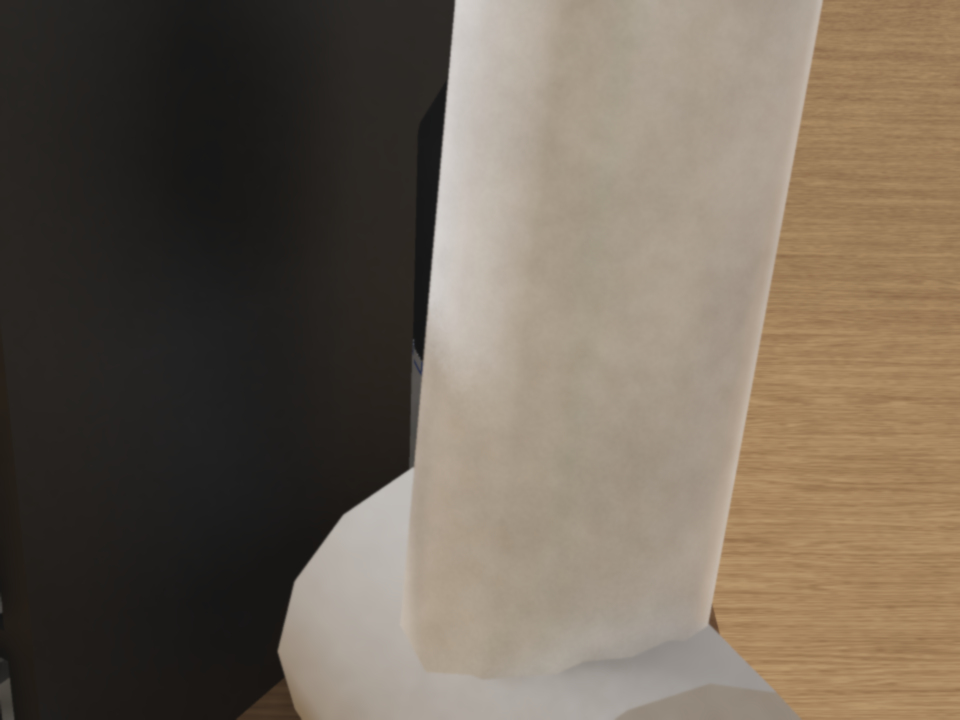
* **foreground pick, the surface at (319, 514) vs the surface at (131, 446):** the surface at (131, 446)
* **foreground pick, the surface at (579, 21) vs the surface at (653, 536):** the surface at (579, 21)
* **foreground pick, the surface at (534, 112) vs the surface at (60, 538):** the surface at (534, 112)
* **depth at the surface at (481, 406):** 400 mm
